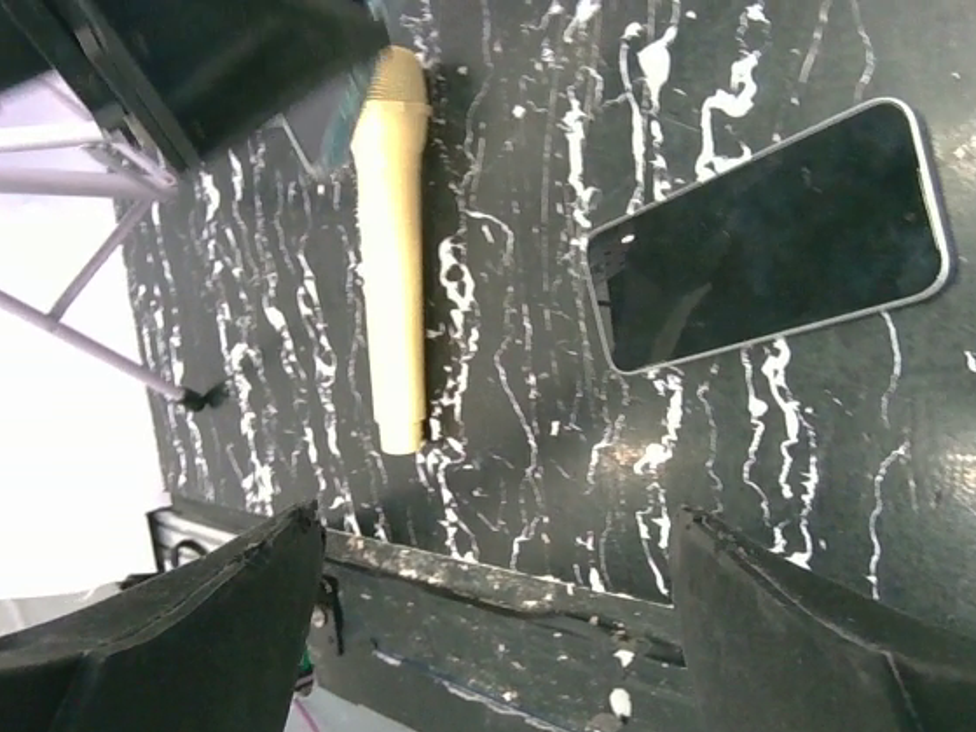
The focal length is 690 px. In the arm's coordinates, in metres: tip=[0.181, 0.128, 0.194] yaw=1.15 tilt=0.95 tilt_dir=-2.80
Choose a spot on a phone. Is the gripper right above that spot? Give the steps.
Phone: at (823, 231)
Where the gripper would land: (810, 401)
Error right in the image: about 0.002 m
Error up in the image: about 0.067 m
Image right, in the arm's axes = (cos(yaw), sin(yaw)) = (cos(1.15), sin(1.15)) = (0.408, 0.913)
Image up, in the arm's axes = (-sin(yaw), cos(yaw)) = (-0.913, 0.408)
Move = error right * image right + error up * image up = 0.002 * (0.408, 0.913) + 0.067 * (-0.913, 0.408) = (-0.060, 0.029) m
New position = tip + move = (0.181, 0.128) + (-0.060, 0.029) = (0.121, 0.157) m
Distance to move = sqrt((-0.060)^2 + 0.029^2) = 0.067 m
Lined up (within 0.02 m)? 0.067 >= 0.02, so no
